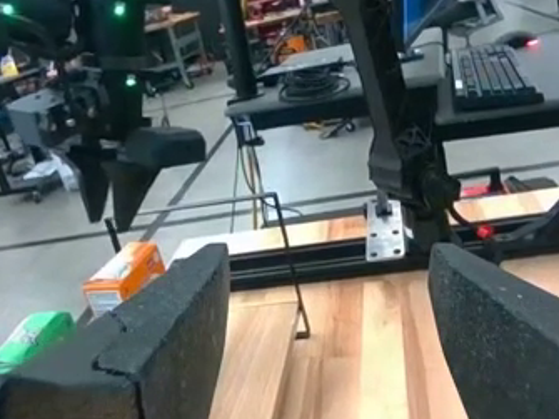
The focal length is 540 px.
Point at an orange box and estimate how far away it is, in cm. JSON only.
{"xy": [134, 267], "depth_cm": 50.8}
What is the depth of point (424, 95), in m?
1.03
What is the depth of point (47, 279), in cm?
290.7
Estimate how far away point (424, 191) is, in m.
0.65
